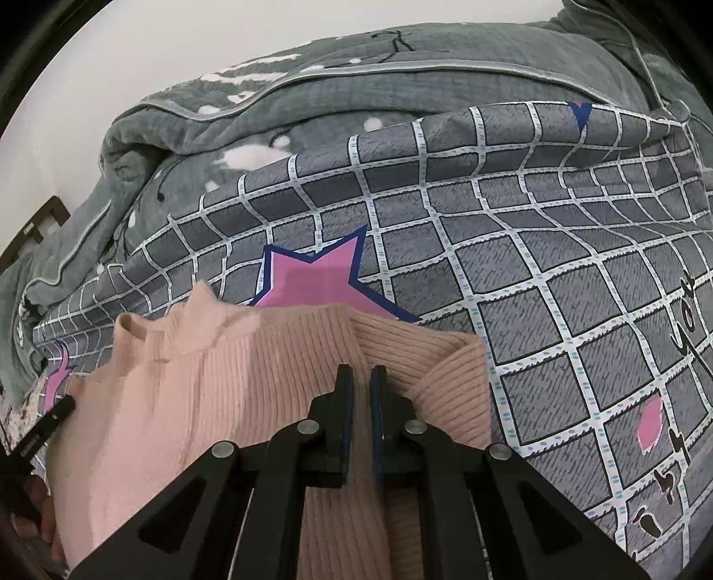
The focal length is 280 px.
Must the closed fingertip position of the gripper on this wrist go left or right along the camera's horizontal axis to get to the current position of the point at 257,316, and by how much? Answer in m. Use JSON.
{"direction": "left", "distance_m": 0.060}

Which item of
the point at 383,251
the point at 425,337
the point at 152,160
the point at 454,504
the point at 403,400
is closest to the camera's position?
the point at 454,504

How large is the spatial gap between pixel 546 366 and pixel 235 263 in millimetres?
219

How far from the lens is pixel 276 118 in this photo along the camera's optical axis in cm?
18.4

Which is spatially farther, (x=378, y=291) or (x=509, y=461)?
(x=378, y=291)

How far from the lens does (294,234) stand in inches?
8.01

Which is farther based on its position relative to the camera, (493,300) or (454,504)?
(493,300)

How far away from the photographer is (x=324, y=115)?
0.181 m

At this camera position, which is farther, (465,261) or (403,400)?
(465,261)

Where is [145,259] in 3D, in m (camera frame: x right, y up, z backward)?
(-0.212, 0.043, -0.205)

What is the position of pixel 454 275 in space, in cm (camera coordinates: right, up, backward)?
(5.1, 1.6, -14.6)

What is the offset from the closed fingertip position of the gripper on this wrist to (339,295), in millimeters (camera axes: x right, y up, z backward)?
(-15, 41, -33)

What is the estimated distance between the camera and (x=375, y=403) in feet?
0.301

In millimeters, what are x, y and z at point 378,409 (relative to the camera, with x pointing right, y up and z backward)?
(5, -35, -87)

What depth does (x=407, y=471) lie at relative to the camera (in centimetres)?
6.3

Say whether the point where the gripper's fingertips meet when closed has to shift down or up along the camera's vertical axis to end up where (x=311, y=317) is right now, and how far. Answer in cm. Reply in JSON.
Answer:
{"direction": "up", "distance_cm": 3.0}

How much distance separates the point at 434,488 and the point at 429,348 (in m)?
0.067

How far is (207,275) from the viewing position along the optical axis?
210 millimetres

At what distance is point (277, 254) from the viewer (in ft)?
0.646

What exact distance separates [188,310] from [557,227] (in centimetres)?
26.9

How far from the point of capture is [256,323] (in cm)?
14.4

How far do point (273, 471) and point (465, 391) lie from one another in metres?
0.071

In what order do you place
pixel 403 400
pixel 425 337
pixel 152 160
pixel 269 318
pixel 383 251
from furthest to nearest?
1. pixel 152 160
2. pixel 383 251
3. pixel 269 318
4. pixel 425 337
5. pixel 403 400

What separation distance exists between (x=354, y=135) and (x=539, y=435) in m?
0.209

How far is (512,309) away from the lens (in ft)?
0.399

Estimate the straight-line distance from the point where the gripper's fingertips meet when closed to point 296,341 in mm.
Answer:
37

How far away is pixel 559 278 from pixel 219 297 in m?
0.224
